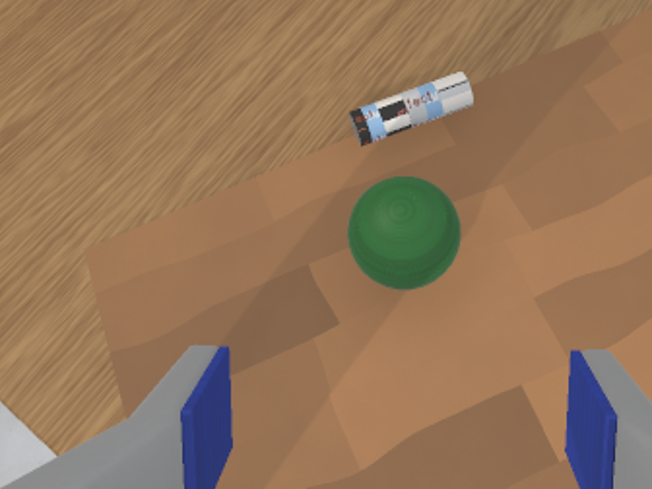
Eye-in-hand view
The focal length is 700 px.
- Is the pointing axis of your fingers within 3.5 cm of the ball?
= yes
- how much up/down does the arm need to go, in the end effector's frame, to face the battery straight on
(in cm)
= up by 3.6
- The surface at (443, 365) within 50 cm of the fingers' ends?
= yes
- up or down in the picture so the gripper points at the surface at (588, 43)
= up
